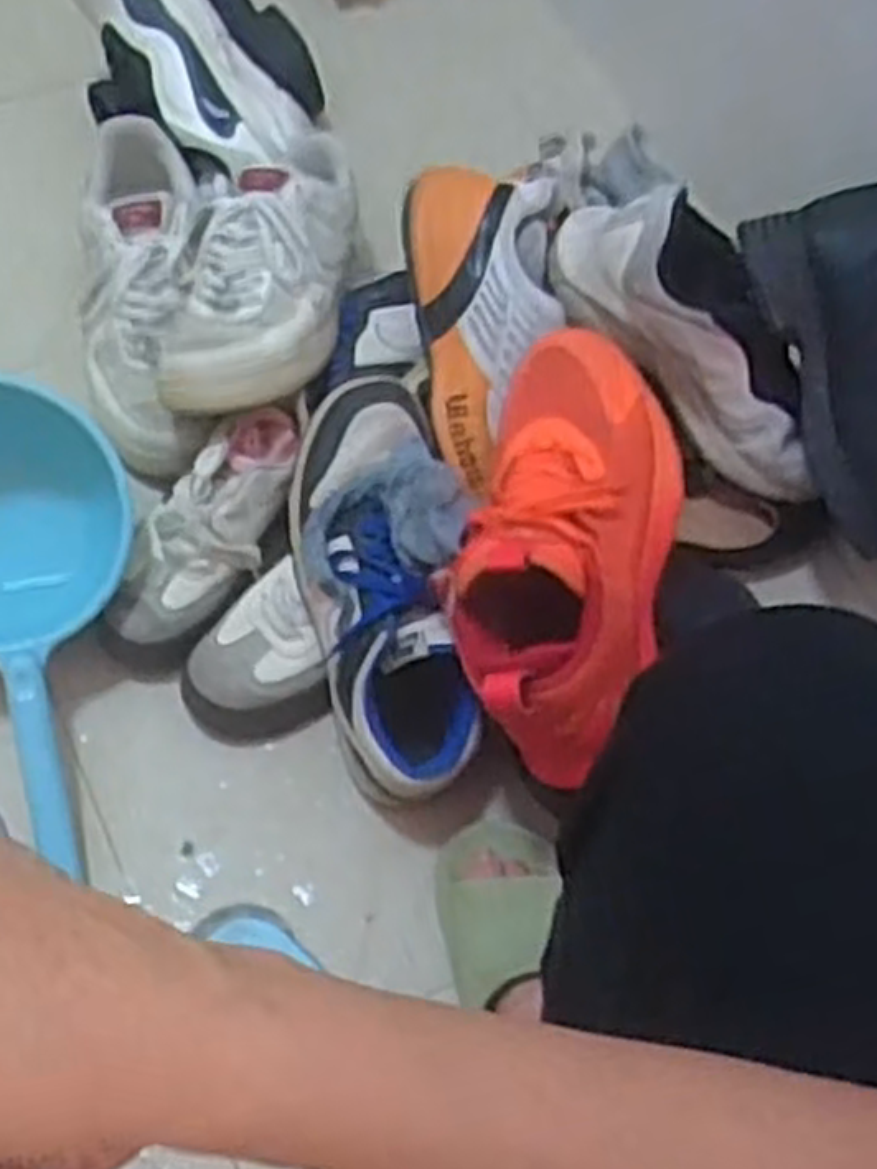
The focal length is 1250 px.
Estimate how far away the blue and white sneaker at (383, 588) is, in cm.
82.3
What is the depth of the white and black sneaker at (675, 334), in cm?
89.5
